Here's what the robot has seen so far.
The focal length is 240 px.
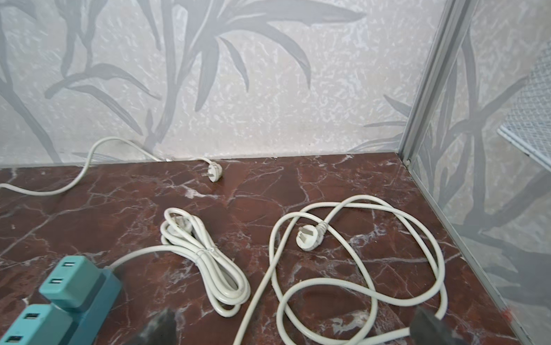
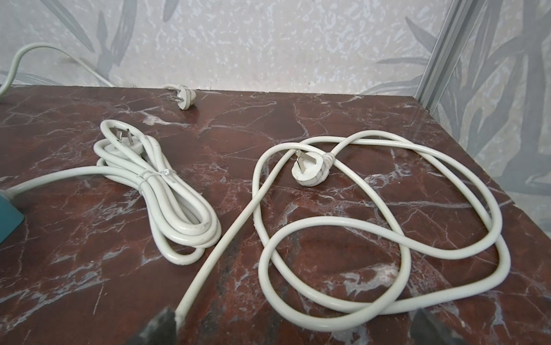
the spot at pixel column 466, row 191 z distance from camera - 25 cm
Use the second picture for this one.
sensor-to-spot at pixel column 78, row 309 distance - 17 cm
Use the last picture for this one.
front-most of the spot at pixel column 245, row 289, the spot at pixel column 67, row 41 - the spot at pixel column 245, row 289
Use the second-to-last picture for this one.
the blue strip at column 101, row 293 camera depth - 30 cm
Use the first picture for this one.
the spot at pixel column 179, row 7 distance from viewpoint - 42 cm
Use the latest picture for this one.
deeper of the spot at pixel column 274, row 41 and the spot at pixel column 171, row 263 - the spot at pixel column 274, row 41
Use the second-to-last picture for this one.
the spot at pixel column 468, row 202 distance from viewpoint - 39 cm
